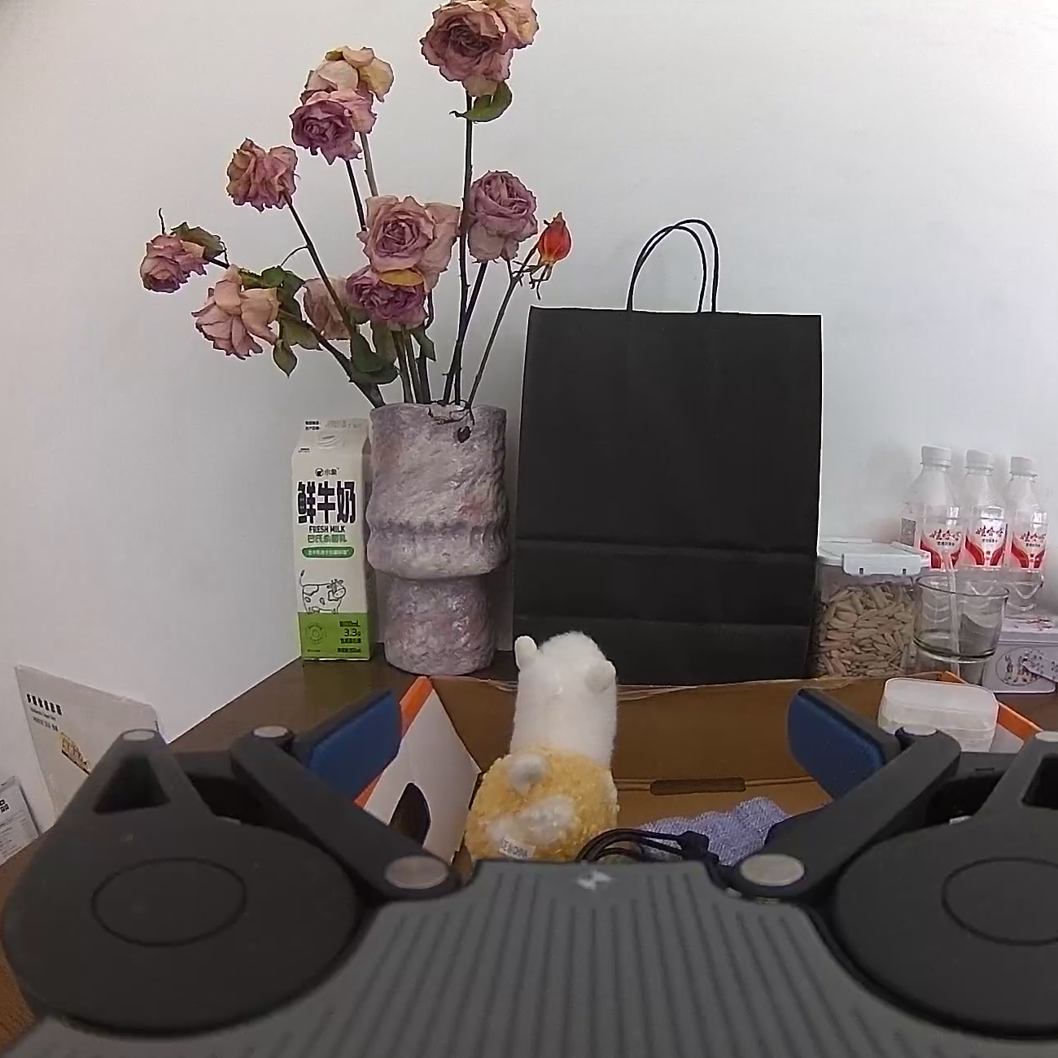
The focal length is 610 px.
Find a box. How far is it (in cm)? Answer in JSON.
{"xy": [1028, 637], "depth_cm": 45.8}
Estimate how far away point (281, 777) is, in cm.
7.7
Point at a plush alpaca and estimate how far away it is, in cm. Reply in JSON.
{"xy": [548, 795], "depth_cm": 20.8}
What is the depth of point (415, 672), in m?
0.525
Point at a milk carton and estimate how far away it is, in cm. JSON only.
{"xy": [331, 456], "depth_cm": 52.1}
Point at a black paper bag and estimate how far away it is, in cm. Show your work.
Pixel: (671, 435)
Edge pixels: (520, 445), (818, 458)
Apparent size = sqrt((818 - 520)**2 + (458 - 445)**2) = 298 px
Actual size ~ 24.5 cm
Depth = focal length * actual size / apparent size = 610 * 24.5 / 298 = 50.2 cm
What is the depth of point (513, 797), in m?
0.207
